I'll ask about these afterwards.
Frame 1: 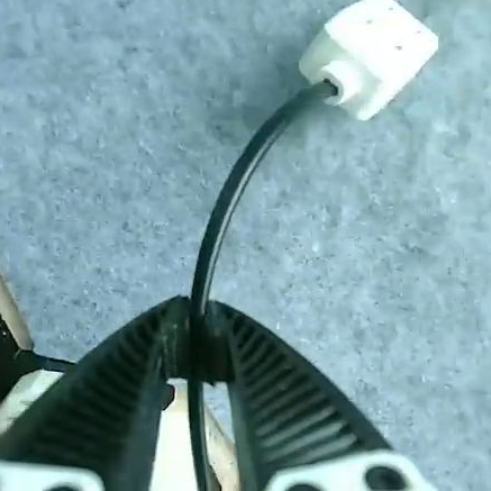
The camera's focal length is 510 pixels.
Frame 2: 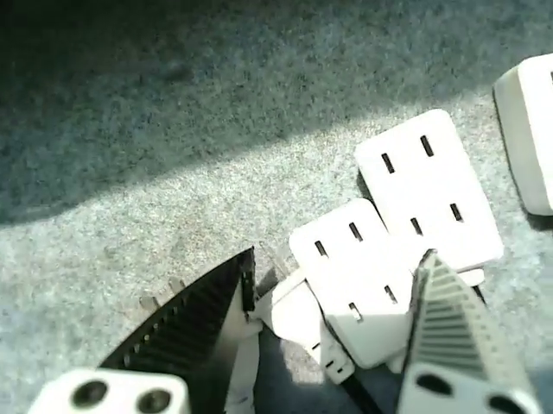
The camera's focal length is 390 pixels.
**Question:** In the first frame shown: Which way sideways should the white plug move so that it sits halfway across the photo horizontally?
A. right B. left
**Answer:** B

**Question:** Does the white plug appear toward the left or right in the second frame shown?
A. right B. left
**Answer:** A

